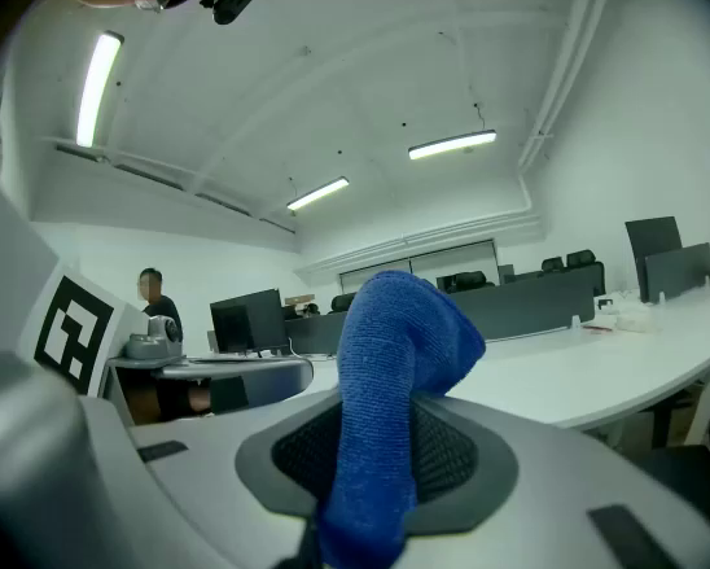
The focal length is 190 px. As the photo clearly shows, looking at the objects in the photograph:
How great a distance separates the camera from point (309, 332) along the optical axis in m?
1.197

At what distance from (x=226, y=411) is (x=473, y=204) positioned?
3952 mm

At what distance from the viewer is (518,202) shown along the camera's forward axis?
2.597m

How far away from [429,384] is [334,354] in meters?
1.087

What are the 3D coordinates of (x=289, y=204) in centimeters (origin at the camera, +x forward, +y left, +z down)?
(325.3, 114.9, -139.2)

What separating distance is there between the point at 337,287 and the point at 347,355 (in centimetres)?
464.8

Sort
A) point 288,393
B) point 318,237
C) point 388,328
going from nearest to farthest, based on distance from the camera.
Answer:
point 388,328 → point 288,393 → point 318,237

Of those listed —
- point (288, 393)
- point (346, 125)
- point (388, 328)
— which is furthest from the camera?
point (346, 125)

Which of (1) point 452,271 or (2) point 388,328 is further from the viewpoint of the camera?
(1) point 452,271

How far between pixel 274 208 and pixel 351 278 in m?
2.325

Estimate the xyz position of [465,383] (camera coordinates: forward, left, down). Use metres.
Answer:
(0.448, -0.300, 0.271)

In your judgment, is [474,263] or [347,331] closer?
[347,331]

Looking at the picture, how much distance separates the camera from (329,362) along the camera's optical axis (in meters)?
1.024

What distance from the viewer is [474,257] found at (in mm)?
3404

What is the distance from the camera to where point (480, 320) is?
74.1 cm

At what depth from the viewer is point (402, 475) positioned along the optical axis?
0.072 m

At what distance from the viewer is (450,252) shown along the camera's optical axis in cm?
363.5

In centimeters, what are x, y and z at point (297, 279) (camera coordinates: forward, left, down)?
(485.0, 144.0, -13.4)

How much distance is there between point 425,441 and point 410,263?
4164mm

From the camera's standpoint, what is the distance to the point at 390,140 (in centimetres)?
265.6

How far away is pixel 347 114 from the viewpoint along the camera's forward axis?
2.170m

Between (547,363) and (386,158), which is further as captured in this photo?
(386,158)
